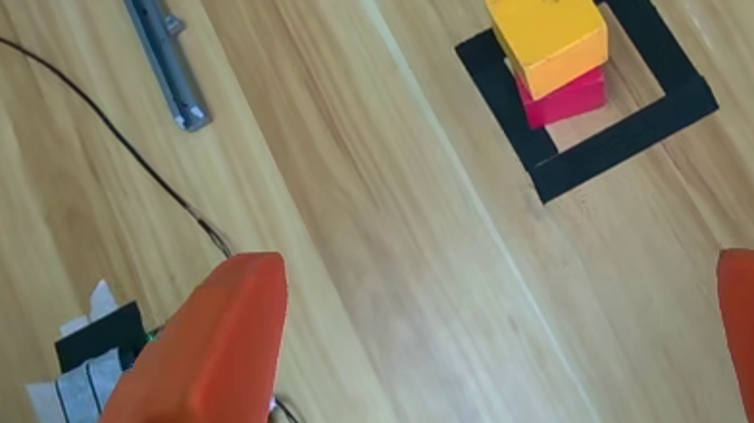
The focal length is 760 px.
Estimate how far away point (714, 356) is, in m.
0.366
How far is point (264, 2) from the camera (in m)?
0.443
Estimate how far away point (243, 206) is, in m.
0.424
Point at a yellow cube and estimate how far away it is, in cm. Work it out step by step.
Pixel: (547, 22)
Endpoints: (506, 51), (593, 3)
Size in the image = sqrt((593 - 506)^2 + (51 - 3)^2) = 99 px
True size: about 4.2 cm
Distance = focal length * true size / size in the image = 760 * 4.2 / 99 = 32.2 cm
